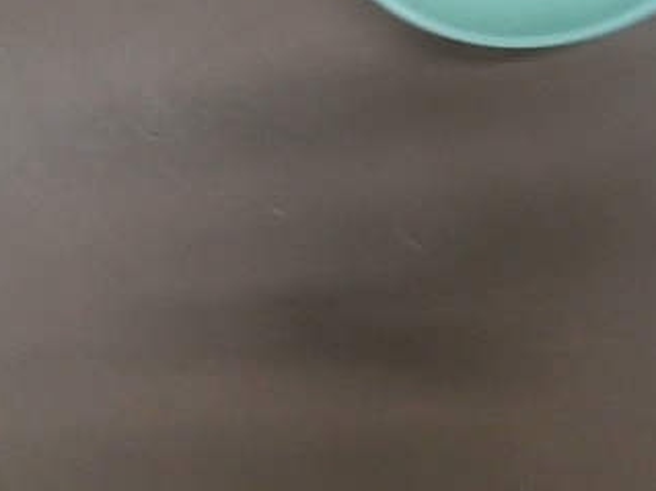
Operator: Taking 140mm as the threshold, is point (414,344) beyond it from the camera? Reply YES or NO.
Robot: YES
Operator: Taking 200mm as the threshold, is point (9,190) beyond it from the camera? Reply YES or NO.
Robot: YES
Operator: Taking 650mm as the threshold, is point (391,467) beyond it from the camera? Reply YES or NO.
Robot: NO
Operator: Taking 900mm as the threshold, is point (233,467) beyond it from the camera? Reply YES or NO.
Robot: NO
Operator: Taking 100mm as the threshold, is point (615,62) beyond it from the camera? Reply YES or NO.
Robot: YES
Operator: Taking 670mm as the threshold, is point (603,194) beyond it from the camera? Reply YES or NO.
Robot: NO
